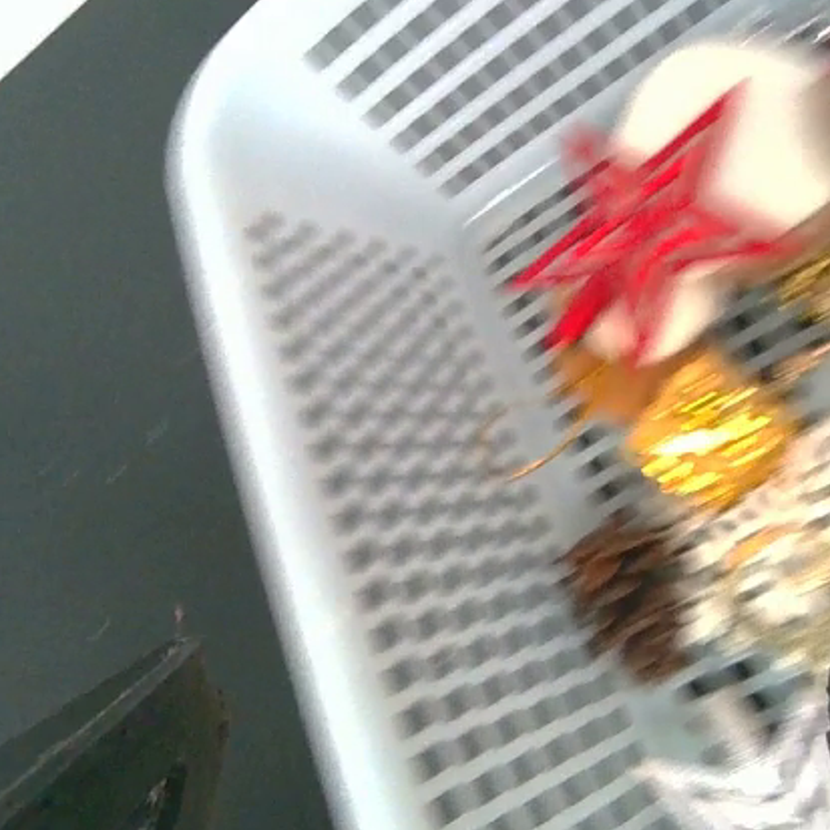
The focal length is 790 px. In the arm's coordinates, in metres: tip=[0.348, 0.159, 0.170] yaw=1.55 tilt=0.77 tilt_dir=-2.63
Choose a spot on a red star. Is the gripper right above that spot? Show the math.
Red star: pixel (644, 254)
Going straight down, the gripper lands at: (753, 609)
Error right in the picture ~ -0.023 m
Error up in the picture ~ 0.107 m
Picture right, in the arm's axes = (cos(yaw), sin(yaw)) = (cos(1.55), sin(1.55)) = (0.021, 1.000)
Picture up, in the arm's axes = (-sin(yaw), cos(yaw)) = (-1.000, 0.021)
Move = error right * picture right + error up * picture up = -0.023 * (0.021, 1.000) + 0.107 * (-1.000, 0.021) = (-0.107, -0.021) m
New position = tip + move = (0.348, 0.159) + (-0.107, -0.021) = (0.241, 0.138) m
Length of the move = sqrt((-0.107)**2 + (-0.021)**2) = 0.109 m
Lined up (within 0.02 m)? 0.109 >= 0.02, so no
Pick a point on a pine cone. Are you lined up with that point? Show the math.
Pine cone: pixel (624, 593)
Going straight down, the gripper lands at: (753, 609)
Error right in the picture ~ -0.035 m
Error up in the picture ~ 0.004 m
Picture right, in the arm's axes = (cos(yaw), sin(yaw)) = (cos(1.55), sin(1.55)) = (0.021, 1.000)
Picture up, in the arm's axes = (-sin(yaw), cos(yaw)) = (-1.000, 0.021)
Move = error right * picture right + error up * picture up = -0.035 * (0.021, 1.000) + 0.004 * (-1.000, 0.021) = (-0.005, -0.035) m
New position = tip + move = (0.348, 0.159) + (-0.005, -0.035) = (0.343, 0.124) m
Length of the move = sqrt((-0.005)**2 + (-0.035)**2) = 0.035 m
Lined up (within 0.02 m)? 0.035 >= 0.02, so no
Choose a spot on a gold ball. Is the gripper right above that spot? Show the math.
Gold ball: pixel (702, 433)
Going straight down, the gripper lands at: (753, 609)
Error right in the picture ~ -0.006 m
Error up in the picture ~ 0.048 m
Picture right, in the arm's axes = (cos(yaw), sin(yaw)) = (cos(1.55), sin(1.55)) = (0.021, 1.000)
Picture up, in the arm's axes = (-sin(yaw), cos(yaw)) = (-1.000, 0.021)
Move = error right * picture right + error up * picture up = -0.006 * (0.021, 1.000) + 0.048 * (-1.000, 0.021) = (-0.048, -0.005) m
New position = tip + move = (0.348, 0.159) + (-0.048, -0.005) = (0.300, 0.154) m
Length of the move = sqrt((-0.048)**2 + (-0.005)**2) = 0.048 m
Lined up (within 0.02 m)? 0.048 >= 0.02, so no
